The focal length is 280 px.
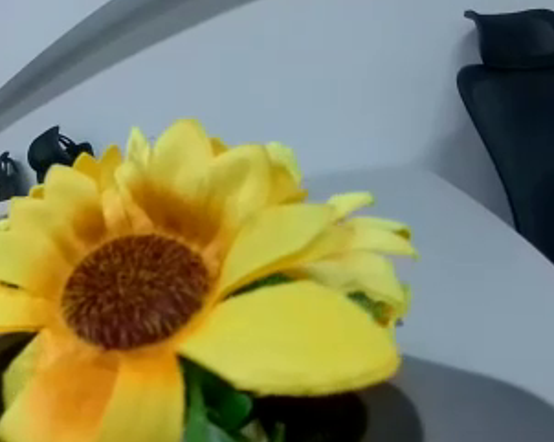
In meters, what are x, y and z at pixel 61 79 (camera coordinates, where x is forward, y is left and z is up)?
(0.909, 0.935, 0.672)

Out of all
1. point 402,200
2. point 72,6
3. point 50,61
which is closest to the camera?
point 402,200

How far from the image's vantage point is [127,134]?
0.950 meters

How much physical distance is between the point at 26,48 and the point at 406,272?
1485 mm

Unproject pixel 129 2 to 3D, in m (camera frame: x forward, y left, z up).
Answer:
(0.685, 0.426, 0.752)

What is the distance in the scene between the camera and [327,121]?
2.701 feet

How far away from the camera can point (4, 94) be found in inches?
35.42

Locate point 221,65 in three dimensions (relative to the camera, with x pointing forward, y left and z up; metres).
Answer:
(0.809, 0.145, 0.496)

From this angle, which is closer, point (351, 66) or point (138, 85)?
point (351, 66)

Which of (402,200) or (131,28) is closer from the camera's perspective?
(402,200)

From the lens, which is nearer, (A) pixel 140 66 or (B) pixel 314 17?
(B) pixel 314 17

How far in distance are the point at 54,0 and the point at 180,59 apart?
2.020 ft

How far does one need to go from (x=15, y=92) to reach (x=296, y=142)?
4.938 ft

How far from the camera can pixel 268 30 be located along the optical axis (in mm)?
754

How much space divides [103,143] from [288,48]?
82.4 cm

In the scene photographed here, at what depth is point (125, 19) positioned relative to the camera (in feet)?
2.528

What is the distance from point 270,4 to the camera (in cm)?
72.3

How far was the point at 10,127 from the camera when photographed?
3.514 feet

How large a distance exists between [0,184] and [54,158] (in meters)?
0.728

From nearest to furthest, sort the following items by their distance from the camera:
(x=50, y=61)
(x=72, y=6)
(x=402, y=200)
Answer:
(x=402, y=200) → (x=72, y=6) → (x=50, y=61)

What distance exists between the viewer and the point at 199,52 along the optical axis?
0.802 metres

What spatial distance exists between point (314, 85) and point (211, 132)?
355 mm

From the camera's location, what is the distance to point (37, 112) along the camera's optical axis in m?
0.997
